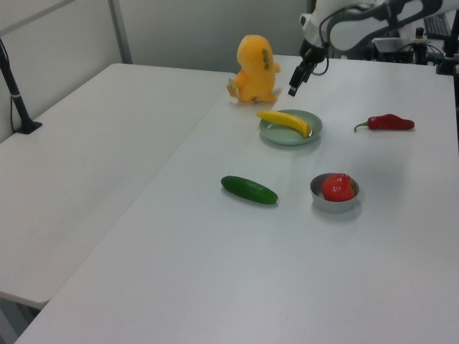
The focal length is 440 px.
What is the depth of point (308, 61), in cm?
120.8
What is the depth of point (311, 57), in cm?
119.6
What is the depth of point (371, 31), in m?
0.983
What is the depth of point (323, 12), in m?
1.098
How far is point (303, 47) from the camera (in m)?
1.200
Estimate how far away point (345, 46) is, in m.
1.021
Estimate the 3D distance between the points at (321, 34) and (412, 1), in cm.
26.2
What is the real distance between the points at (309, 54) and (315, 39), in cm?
5.1
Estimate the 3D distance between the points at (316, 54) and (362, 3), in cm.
17.7
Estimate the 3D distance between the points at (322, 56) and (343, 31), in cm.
19.4
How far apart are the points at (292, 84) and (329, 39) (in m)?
0.210
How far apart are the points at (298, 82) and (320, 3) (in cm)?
21.5
